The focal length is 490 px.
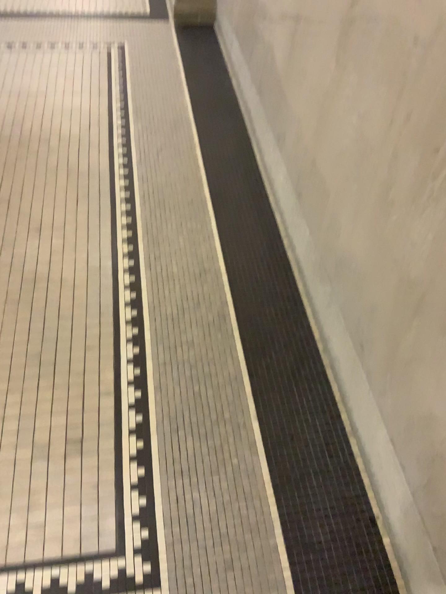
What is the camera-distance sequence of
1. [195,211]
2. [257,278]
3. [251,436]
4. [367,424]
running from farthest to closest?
[195,211] → [257,278] → [251,436] → [367,424]

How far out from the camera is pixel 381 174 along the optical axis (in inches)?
46.1

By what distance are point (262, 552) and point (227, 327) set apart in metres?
0.71

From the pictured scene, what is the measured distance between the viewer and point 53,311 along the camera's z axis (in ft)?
5.58

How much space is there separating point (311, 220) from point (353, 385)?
1.87 ft

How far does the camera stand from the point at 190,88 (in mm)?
2717

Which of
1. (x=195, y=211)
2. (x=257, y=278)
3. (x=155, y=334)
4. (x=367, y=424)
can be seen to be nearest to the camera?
(x=367, y=424)

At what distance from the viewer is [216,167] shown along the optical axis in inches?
90.0

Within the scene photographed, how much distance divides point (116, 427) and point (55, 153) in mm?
1402

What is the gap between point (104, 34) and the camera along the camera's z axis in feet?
10.0

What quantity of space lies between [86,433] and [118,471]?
15cm

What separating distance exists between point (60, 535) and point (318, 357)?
36.8 inches

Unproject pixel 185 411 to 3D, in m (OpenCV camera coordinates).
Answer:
(-0.12, 0.35, 1.50)

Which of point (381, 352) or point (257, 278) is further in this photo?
point (257, 278)

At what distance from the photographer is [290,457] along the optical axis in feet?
4.71

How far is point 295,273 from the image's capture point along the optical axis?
1895 millimetres

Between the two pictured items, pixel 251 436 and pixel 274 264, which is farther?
pixel 274 264

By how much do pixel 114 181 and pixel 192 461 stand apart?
1303 mm

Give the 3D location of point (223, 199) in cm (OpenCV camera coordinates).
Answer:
(0, -42, 214)

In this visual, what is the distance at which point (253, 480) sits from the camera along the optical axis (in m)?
1.38

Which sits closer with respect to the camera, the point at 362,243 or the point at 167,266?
the point at 362,243

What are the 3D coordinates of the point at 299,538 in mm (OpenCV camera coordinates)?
(199, 639, 1300)

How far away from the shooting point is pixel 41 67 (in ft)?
9.02
